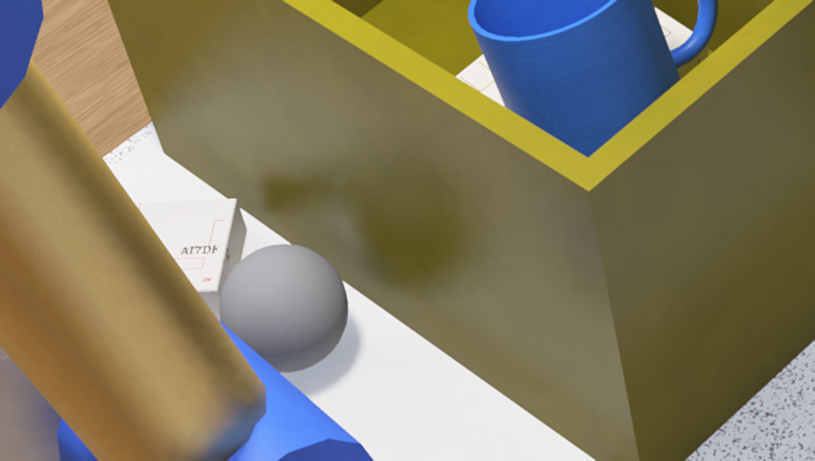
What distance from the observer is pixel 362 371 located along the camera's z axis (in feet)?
4.19

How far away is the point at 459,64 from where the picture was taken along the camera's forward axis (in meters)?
1.41

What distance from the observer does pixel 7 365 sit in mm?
1129

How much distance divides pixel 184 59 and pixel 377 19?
0.19 meters

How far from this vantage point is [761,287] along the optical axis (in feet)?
3.85

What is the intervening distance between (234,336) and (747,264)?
0.798ft

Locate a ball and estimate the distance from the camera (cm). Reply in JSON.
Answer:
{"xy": [285, 305], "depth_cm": 123.9}

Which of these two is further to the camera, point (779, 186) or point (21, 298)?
point (779, 186)

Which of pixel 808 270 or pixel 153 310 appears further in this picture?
pixel 808 270

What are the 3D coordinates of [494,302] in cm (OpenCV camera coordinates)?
(4.2, 3.4, 118.4)

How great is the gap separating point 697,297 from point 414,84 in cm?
16.7

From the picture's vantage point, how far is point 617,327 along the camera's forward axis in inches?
43.32

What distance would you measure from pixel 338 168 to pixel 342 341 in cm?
11.2

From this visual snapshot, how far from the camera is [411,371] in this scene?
127.3 cm

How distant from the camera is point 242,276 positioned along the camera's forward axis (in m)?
1.25

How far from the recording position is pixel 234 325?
4.103 ft

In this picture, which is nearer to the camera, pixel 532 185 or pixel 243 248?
pixel 532 185

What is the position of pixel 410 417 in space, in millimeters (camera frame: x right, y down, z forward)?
(2, 95, 1252)
